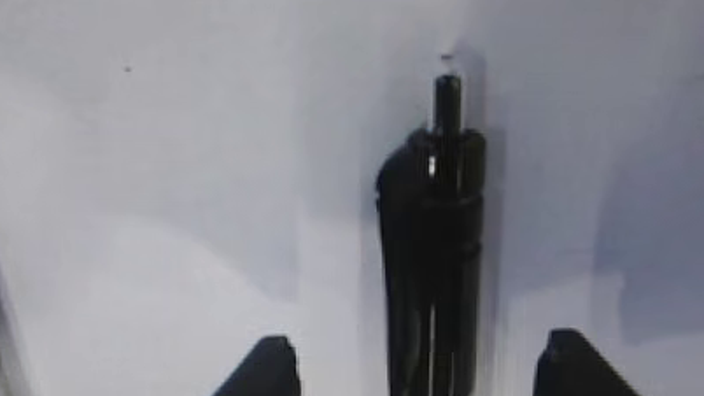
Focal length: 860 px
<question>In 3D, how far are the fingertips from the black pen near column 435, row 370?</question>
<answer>1.2 cm</answer>
